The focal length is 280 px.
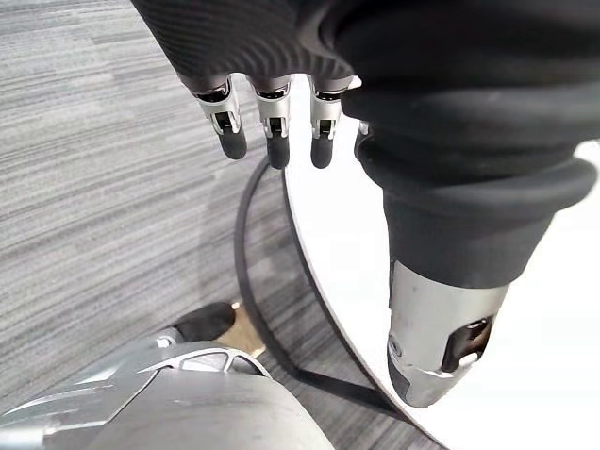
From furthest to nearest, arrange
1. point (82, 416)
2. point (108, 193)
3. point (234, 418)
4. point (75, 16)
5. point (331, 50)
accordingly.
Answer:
1. point (75, 16)
2. point (108, 193)
3. point (82, 416)
4. point (234, 418)
5. point (331, 50)

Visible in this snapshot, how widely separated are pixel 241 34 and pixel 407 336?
9.6 cm

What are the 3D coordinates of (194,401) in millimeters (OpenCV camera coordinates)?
(-62, 104, 168)

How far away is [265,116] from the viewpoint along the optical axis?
0.16 metres

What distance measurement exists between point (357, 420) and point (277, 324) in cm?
26.1

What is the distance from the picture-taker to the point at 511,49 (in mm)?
42

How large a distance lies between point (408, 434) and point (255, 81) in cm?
75.8

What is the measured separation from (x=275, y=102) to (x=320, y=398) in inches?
23.83

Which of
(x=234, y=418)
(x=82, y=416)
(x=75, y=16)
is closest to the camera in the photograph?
(x=234, y=418)

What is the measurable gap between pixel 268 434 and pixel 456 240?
0.429ft

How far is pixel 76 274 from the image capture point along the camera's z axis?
52.6cm

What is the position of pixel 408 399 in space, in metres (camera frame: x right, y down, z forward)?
(0.039, 0.063, 0.100)

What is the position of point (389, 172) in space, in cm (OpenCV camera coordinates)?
(2.0, -1.2, 6.4)

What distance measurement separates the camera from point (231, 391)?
181mm

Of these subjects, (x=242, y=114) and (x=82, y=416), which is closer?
(x=82, y=416)

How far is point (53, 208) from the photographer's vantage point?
54.8cm

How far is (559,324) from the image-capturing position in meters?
0.27

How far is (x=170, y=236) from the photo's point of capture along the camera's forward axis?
59.7 cm

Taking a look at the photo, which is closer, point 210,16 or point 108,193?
point 210,16

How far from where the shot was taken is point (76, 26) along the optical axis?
0.68 metres

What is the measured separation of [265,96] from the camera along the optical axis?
0.487ft

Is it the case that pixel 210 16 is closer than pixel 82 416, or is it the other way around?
pixel 210 16
